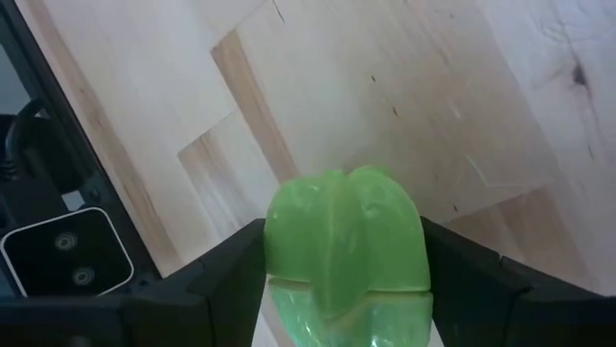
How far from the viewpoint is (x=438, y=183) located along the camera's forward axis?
0.097 meters

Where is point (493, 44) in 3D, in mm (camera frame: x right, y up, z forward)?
(49, 35, 83)

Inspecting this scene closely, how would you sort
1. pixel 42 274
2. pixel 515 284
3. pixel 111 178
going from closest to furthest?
pixel 515 284
pixel 42 274
pixel 111 178

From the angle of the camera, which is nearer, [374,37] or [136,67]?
[374,37]

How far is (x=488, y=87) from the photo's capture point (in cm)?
8.6

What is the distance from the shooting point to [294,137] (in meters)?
0.112

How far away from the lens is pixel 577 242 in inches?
3.40

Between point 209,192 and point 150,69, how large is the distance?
57 millimetres

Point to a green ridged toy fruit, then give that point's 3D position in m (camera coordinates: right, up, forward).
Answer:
(343, 240), at (0.009, -0.016, 0.080)

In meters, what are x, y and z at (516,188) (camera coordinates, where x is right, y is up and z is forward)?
(0.059, -0.004, 0.089)

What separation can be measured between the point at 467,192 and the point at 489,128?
20 millimetres

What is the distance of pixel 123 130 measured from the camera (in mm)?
146

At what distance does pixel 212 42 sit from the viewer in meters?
0.116

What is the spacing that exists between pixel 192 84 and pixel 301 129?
50mm

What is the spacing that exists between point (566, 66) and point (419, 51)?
0.036m

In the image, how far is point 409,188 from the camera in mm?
101

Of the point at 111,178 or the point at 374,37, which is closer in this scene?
the point at 374,37

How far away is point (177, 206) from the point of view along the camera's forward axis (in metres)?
0.144
